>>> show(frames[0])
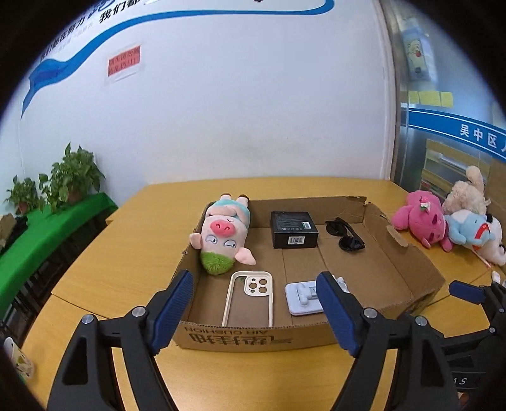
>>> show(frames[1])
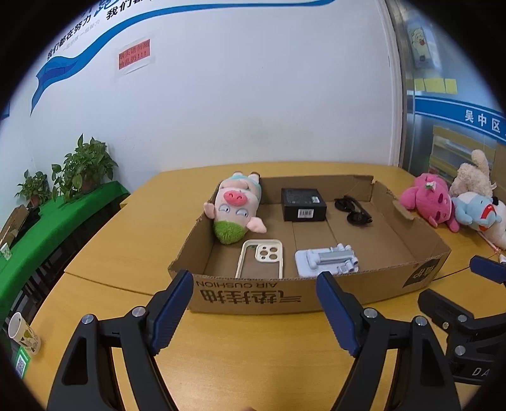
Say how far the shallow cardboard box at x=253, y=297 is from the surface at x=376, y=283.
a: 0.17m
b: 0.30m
a
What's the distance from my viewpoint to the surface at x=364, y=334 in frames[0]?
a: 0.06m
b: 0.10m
a
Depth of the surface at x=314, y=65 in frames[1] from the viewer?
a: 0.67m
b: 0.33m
a
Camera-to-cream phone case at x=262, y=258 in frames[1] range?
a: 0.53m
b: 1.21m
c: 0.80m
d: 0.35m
d
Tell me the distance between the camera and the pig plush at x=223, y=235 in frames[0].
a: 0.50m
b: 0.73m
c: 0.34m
c
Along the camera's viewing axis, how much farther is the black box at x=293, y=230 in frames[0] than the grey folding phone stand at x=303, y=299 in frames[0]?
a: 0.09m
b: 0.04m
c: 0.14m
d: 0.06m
c
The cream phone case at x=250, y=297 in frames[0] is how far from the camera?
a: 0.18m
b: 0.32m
b
